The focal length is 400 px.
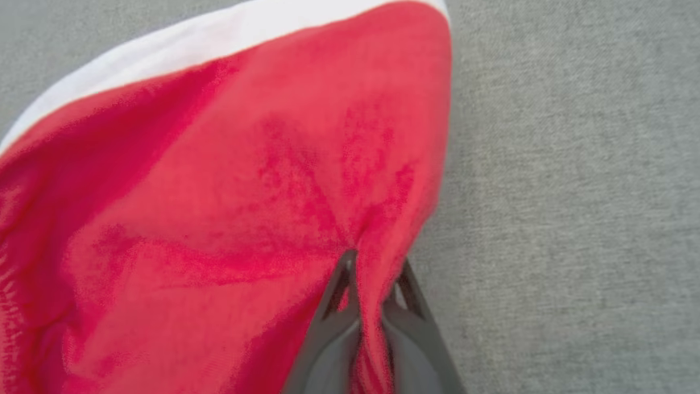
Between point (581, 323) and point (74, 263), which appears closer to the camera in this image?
point (581, 323)

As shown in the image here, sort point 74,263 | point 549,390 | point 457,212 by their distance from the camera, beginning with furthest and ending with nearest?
1. point 74,263
2. point 457,212
3. point 549,390

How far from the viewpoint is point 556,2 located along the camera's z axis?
147 millimetres

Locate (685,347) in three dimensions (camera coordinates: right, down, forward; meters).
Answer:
(0.090, 0.040, 0.100)

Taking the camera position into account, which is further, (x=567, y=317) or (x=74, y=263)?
(x=74, y=263)

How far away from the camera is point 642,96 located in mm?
126

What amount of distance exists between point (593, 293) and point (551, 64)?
0.079 m

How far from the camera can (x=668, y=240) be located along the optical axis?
11.0cm

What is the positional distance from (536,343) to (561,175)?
0.172 feet

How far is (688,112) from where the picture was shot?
0.121 metres

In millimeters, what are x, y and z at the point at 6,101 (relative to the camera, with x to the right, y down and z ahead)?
(-183, -51, 212)

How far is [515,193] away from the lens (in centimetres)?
12.5

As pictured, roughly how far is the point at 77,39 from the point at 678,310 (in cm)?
28.4

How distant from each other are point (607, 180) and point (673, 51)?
0.172 ft

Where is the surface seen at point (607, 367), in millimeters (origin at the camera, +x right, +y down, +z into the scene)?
(70, 47, 103)

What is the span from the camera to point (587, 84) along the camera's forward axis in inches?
5.22

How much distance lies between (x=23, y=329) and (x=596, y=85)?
0.744 feet

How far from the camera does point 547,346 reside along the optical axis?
108mm

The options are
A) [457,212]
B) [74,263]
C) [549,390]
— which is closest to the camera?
[549,390]

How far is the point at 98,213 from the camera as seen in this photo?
0.488ft

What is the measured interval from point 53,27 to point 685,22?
0.298m

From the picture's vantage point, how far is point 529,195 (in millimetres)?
124
